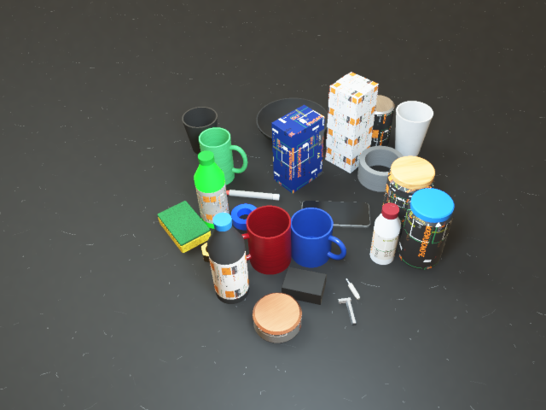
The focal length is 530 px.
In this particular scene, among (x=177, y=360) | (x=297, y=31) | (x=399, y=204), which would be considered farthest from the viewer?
(x=297, y=31)

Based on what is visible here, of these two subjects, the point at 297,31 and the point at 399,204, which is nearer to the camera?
the point at 399,204

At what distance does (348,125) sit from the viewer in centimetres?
111.1

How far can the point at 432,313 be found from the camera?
0.932 metres

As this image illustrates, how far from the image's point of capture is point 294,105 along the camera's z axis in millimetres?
1335

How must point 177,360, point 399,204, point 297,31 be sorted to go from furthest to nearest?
point 297,31, point 399,204, point 177,360

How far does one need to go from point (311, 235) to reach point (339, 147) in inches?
9.05

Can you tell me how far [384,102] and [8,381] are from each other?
92.6 centimetres

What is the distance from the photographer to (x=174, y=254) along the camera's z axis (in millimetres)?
1046

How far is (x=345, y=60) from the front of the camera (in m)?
1.535

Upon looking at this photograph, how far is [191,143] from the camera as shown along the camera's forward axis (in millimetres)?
1242

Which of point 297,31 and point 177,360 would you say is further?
point 297,31

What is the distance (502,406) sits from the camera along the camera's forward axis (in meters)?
0.814

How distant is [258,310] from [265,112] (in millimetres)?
578

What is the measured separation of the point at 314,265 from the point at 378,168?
323 mm

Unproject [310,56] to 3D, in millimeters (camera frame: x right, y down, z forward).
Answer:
(113, -438, 1554)

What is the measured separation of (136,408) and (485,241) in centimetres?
71.8

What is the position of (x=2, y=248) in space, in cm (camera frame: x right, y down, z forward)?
(-54.8, 8.9, 106.9)

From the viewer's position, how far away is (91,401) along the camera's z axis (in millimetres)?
840

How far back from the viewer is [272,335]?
2.888 feet

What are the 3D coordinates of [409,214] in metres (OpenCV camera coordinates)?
(0.242, 0.017, 0.928)

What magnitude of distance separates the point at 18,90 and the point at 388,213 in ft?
3.657
